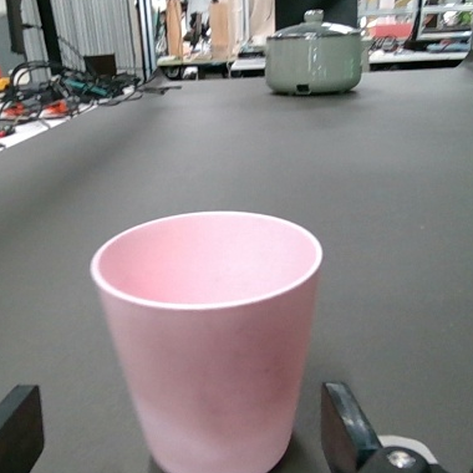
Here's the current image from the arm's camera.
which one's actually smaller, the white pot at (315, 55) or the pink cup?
pink cup

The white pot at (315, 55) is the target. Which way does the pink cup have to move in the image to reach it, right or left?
right

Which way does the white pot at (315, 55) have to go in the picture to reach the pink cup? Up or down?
down

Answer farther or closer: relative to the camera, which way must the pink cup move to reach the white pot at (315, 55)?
farther

